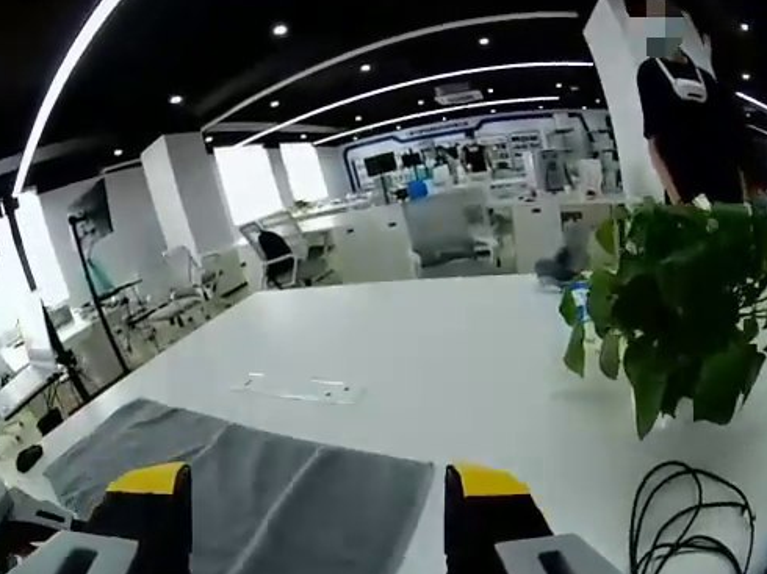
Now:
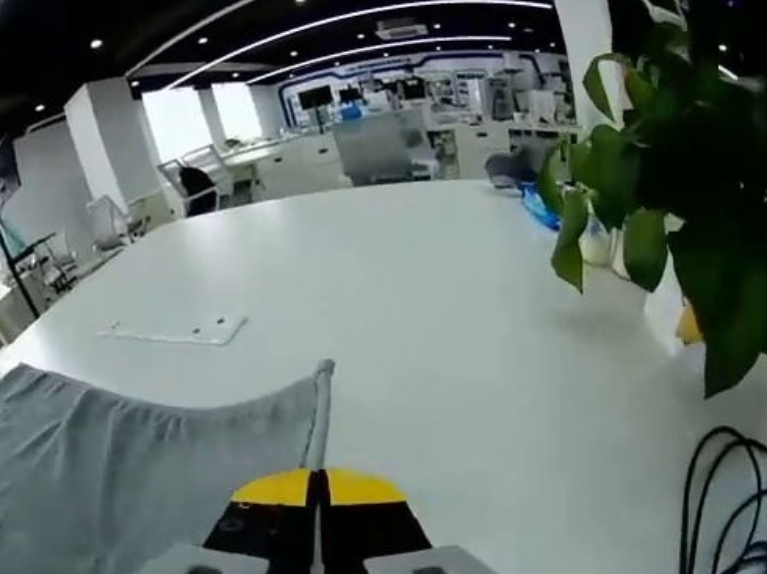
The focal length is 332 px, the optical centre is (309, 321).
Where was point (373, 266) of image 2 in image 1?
[449, 356]
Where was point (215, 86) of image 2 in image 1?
[283, 146]
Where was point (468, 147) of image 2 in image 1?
[524, 225]
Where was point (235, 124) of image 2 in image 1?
[302, 184]
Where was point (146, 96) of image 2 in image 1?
[218, 151]
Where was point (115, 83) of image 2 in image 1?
[191, 138]
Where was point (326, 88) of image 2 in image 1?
[390, 155]
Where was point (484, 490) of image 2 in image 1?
hidden
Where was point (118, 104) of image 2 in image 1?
[193, 157]
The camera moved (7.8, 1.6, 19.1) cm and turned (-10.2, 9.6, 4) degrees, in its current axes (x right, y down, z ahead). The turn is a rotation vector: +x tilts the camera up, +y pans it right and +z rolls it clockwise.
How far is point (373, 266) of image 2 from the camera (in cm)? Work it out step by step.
Match in image 1: (449, 356)
Lens distortion: too large to triangulate
Depth ≈ 42.8 cm
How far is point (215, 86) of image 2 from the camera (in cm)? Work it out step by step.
Match in image 1: (283, 146)
Lens distortion: too large to triangulate
Depth ≈ 513.2 cm
